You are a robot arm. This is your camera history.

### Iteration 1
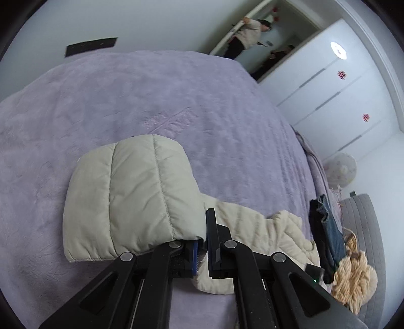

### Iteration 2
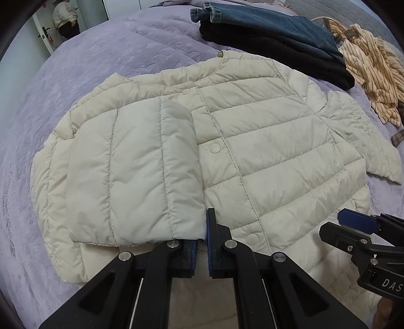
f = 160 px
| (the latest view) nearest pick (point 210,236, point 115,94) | point 210,236 |
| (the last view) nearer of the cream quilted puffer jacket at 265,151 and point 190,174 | point 190,174 |
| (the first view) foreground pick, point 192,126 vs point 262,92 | point 192,126 |
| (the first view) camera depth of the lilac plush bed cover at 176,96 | 0.326 m |
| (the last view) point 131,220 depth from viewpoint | 0.084 m |
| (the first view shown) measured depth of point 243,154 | 0.399 m |
